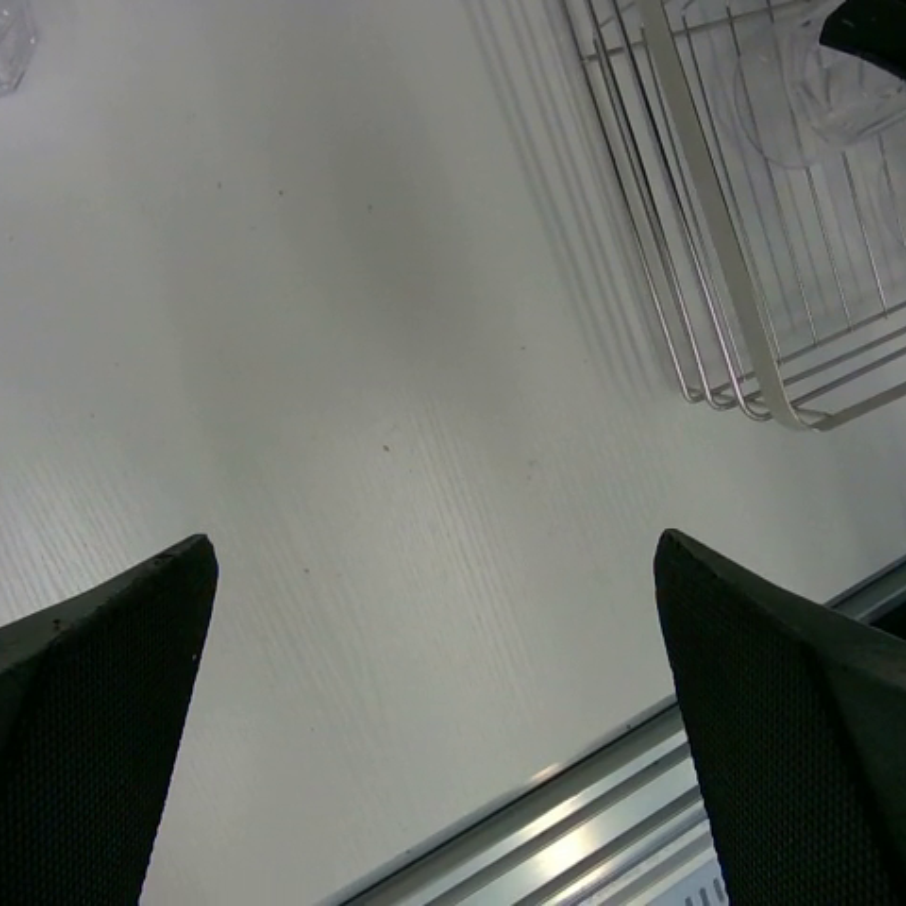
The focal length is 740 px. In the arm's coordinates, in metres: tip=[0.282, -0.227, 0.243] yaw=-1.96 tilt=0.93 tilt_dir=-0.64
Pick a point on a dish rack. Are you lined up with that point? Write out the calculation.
Dish rack: pixel (801, 319)
Going straight down, the gripper lands at: (286, 498)
Gap right in the image ≈ 0.321 m
Gap up in the image ≈ 0.107 m
Image right, in the arm's axes = (cos(yaw), sin(yaw)) = (cos(-1.96), sin(-1.96)) = (-0.379, -0.925)
Image up, in the arm's axes = (-sin(yaw), cos(yaw)) = (0.925, -0.379)
Move = gap right × image right + gap up × image up = 0.321 × (-0.379, -0.925) + 0.107 × (0.925, -0.379) = (-0.023, -0.337) m
New position = tip + move = (0.282, -0.227) + (-0.023, -0.337) = (0.259, -0.564) m
Distance to move = √((-0.023)² + (-0.337)²) = 0.338 m
Lined up (within 0.02 m)? 0.338 ≥ 0.02, so no
